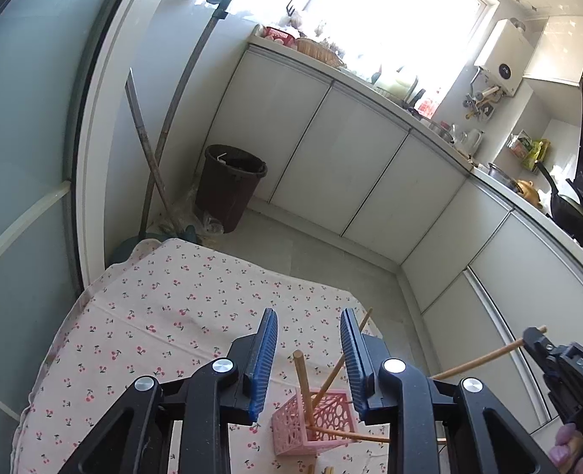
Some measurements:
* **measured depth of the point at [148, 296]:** 395 mm.
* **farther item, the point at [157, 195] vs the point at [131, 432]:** The point at [157, 195].
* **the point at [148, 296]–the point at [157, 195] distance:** 556 mm.
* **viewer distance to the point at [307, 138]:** 1087 mm.
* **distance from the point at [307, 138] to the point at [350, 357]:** 1108 mm.
